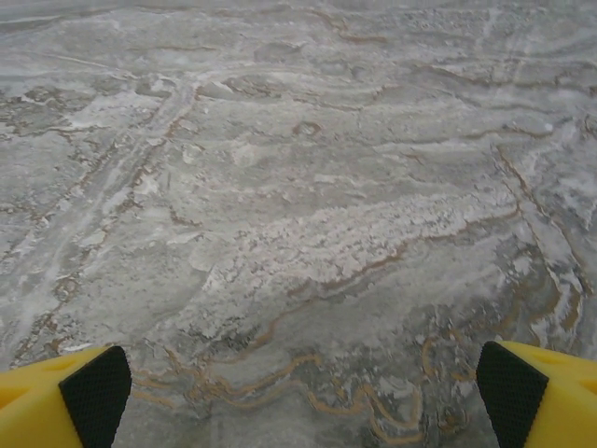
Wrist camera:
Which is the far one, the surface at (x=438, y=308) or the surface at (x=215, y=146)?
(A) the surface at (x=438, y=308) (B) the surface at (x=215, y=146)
(B)

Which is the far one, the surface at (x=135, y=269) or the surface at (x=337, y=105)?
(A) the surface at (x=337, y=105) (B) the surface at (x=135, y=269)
(A)

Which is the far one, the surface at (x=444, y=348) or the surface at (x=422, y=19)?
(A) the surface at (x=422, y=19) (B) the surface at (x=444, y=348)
(A)

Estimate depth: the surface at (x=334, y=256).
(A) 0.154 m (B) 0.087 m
(A)

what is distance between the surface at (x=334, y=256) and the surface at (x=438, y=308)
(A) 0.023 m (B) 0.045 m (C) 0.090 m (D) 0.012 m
(B)

